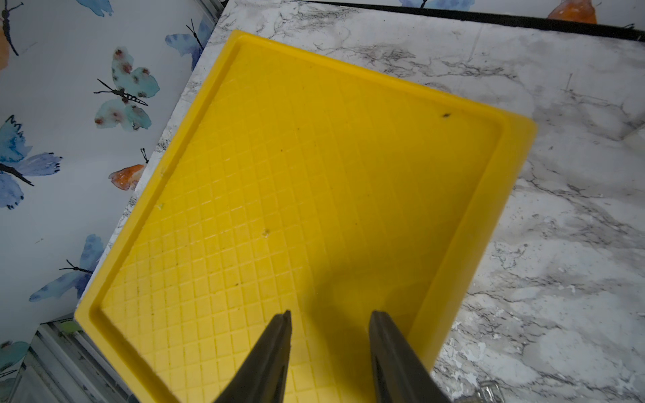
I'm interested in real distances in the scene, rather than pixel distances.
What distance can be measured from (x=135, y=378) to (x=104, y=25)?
547 millimetres

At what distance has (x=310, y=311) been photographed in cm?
10.9

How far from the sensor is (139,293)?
0.442ft

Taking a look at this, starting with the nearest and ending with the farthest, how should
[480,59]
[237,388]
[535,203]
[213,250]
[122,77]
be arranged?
[237,388], [213,250], [535,203], [480,59], [122,77]

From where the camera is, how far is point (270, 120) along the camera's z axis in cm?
13.5

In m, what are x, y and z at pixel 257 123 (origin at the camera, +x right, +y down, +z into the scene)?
(-0.041, -0.044, 0.137)

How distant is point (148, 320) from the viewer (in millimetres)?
130

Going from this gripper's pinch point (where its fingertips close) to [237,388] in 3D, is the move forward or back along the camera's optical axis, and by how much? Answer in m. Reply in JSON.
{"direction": "back", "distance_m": 0.034}

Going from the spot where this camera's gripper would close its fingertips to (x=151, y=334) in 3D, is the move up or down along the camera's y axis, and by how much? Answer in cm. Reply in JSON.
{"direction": "down", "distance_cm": 2.1}

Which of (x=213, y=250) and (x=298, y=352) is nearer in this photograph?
(x=298, y=352)

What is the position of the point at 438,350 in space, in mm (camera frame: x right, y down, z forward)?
(48, 59, 95)

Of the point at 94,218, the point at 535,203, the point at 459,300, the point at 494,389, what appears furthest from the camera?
the point at 94,218

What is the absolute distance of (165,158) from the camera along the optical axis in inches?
5.75

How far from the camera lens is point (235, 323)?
11.5 centimetres

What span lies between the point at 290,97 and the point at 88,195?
1.822 feet

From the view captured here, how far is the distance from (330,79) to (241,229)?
9.5 centimetres

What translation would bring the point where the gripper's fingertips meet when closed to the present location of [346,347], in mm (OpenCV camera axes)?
(9, 11, 6)

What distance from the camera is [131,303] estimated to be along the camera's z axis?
135 mm

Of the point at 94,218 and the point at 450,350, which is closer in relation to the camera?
the point at 450,350

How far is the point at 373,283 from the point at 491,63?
378 mm

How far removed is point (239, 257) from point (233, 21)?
0.55 m

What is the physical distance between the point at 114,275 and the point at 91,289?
0.02 meters

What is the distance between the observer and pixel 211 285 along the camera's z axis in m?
0.12

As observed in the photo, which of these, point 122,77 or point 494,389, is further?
point 122,77

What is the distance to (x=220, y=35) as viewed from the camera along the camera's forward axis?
1.586 ft

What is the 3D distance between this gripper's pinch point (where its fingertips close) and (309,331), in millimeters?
16

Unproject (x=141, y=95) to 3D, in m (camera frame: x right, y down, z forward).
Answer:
(-0.386, -0.207, 0.476)
